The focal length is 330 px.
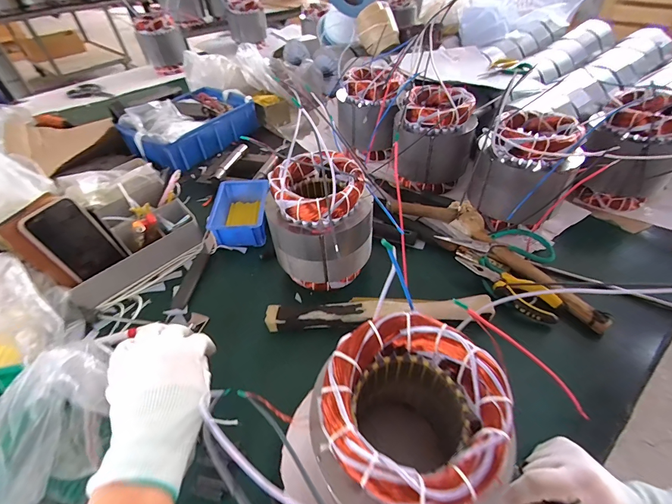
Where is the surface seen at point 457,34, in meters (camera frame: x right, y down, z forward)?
(0.435, -0.778, 1.185)

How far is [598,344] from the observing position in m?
0.454

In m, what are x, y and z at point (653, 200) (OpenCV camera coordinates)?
(0.630, -0.103, 0.654)

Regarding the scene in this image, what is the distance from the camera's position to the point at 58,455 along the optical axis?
34.9 cm

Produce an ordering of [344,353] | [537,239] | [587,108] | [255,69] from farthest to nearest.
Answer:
[255,69] > [587,108] > [537,239] > [344,353]

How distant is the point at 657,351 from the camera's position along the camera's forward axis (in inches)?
17.30

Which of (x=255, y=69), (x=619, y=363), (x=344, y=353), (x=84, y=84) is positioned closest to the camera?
(x=344, y=353)

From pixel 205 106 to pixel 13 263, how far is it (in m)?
0.626

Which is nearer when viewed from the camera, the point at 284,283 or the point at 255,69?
the point at 284,283

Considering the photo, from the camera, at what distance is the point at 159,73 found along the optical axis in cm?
133.6

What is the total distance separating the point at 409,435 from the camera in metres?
0.355

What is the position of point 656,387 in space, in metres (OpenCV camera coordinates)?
(1.060, 0.448, 1.094)

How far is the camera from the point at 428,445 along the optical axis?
35.0cm

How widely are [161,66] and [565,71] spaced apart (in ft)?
4.859

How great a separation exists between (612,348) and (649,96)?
0.482m

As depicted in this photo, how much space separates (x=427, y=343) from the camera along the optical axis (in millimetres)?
280

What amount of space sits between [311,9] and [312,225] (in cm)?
144.3

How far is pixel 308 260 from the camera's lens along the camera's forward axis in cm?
48.2

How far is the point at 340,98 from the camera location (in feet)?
2.575

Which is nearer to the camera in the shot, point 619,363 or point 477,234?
point 619,363

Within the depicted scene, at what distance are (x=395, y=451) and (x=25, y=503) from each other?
1.166ft

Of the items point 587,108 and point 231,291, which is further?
point 587,108

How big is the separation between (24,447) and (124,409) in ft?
0.458
